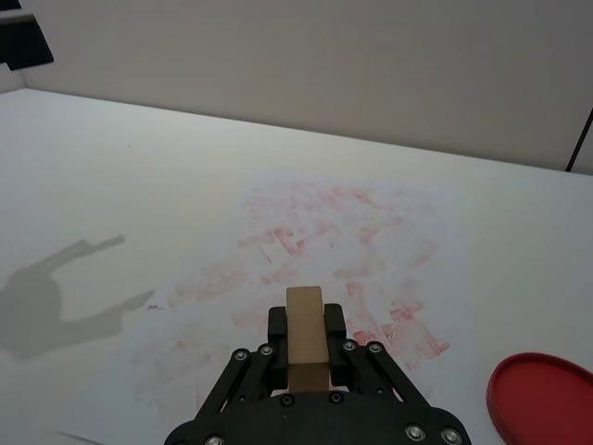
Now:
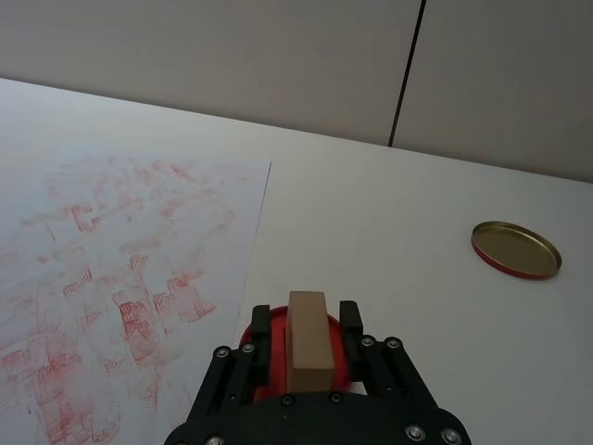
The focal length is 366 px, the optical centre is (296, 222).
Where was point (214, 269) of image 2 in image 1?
[433, 302]
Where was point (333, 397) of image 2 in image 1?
on the gripper
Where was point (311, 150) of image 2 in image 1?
[489, 177]
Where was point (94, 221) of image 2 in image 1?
[299, 245]
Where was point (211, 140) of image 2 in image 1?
[382, 165]
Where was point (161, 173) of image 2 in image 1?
[346, 199]
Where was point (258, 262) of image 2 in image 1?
[477, 298]
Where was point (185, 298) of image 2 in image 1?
[415, 332]
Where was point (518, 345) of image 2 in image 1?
out of view
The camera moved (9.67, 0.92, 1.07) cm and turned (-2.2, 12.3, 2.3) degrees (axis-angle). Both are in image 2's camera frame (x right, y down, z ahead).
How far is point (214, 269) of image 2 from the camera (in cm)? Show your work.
Same point in image 1: (433, 302)
Lens distortion: small
With the camera's turn undone = (433, 302) rotated by (2.2, -12.3, -2.3) degrees = (351, 280)
Parallax in x = 351 - 214 = 137 px
Pixels from centre = 351 - 296 = 55 px
Depth = (focal length * move right - pixels from centre * move ahead) / parallax = (366 * 9.67 - 55 * 1.07) / 137 = (3539.22 - 58.85) / 137 = 3480.37 / 137 = 25.4 cm
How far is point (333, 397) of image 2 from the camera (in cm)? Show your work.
Same point in image 1: it moves with the camera, so can't triangulate
Estimated depth ≈ 11.1 cm
